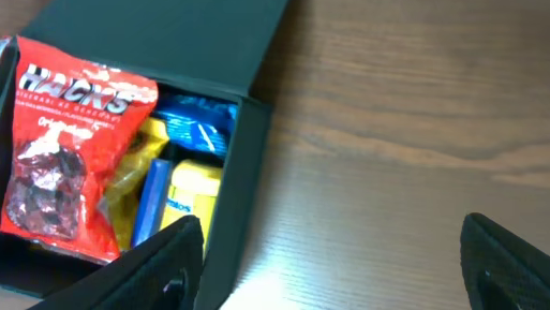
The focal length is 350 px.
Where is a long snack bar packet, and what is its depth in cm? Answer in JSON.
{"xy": [86, 102], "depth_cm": 26.8}
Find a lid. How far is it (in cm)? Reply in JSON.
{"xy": [166, 10], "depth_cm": 29.4}
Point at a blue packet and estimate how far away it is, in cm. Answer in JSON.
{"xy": [199, 117], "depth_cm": 29.6}
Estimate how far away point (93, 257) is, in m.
0.299
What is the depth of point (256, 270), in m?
0.320
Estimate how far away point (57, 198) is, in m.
0.265
